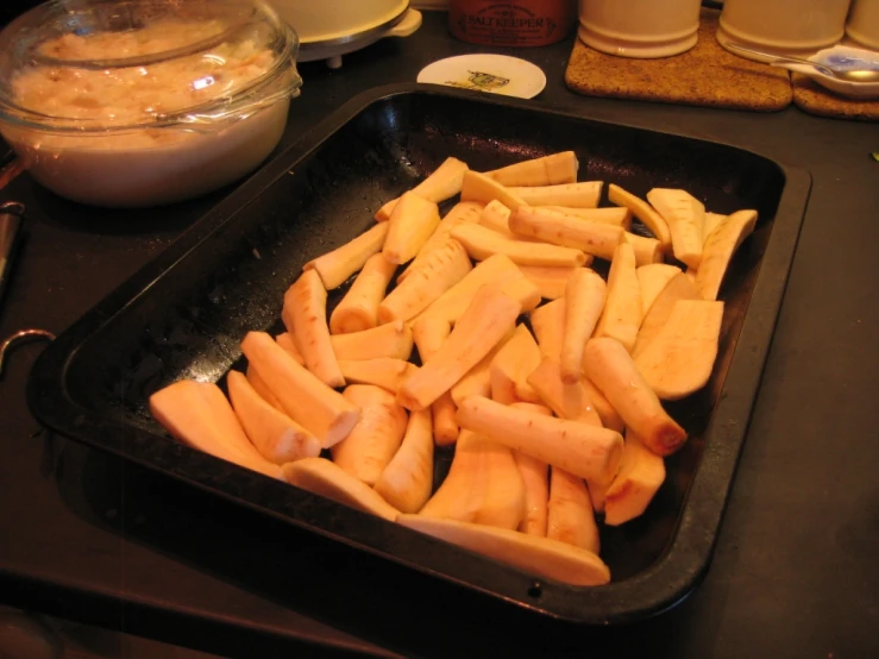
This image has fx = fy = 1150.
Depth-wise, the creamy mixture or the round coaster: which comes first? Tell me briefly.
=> the creamy mixture
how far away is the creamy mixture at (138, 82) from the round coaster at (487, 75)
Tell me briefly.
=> 28.0 centimetres or so.
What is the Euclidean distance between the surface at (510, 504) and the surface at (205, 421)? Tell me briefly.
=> About 15.8 centimetres apart.
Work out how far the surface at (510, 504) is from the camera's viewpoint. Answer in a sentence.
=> I'd say 53.7 centimetres.
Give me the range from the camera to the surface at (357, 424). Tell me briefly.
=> Roughly 58.7 centimetres.
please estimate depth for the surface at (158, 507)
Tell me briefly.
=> Roughly 56.1 centimetres.
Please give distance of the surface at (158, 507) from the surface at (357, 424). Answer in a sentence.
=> The distance is about 10.6 centimetres.
